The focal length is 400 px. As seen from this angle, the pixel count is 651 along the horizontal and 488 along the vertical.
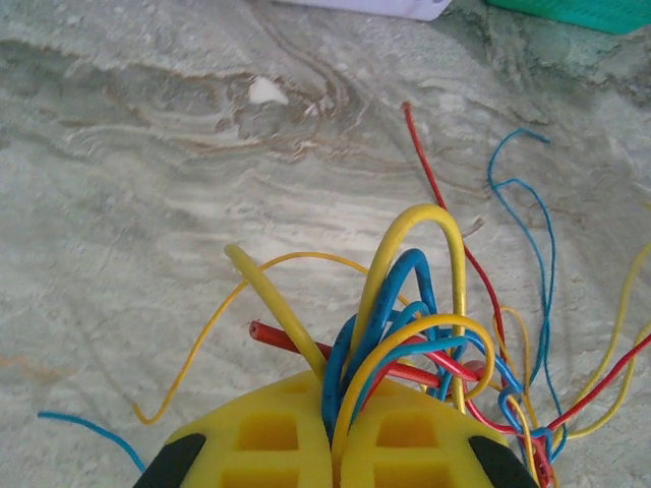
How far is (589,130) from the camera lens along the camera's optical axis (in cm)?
33.1

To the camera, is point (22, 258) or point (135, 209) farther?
point (135, 209)

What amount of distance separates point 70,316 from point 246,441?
127 mm

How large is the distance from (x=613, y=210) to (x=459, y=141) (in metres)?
0.151

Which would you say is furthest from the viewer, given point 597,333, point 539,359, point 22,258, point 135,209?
point 597,333

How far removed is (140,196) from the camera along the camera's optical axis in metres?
0.179

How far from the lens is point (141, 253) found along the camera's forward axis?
173 millimetres

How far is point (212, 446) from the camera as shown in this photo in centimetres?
6.0

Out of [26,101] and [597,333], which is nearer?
[26,101]

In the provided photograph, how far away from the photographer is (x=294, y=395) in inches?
3.00

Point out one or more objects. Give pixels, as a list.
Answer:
- cables (407, 306)

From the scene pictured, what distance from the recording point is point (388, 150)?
242mm

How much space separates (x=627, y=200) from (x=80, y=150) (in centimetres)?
38.3

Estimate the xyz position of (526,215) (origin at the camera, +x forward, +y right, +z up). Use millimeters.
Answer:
(273, 135, 20)

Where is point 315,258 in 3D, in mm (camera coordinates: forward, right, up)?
(204, -7, -7)

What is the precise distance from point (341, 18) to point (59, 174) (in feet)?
0.627

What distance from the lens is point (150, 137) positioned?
7.42 inches

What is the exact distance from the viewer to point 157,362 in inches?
6.44
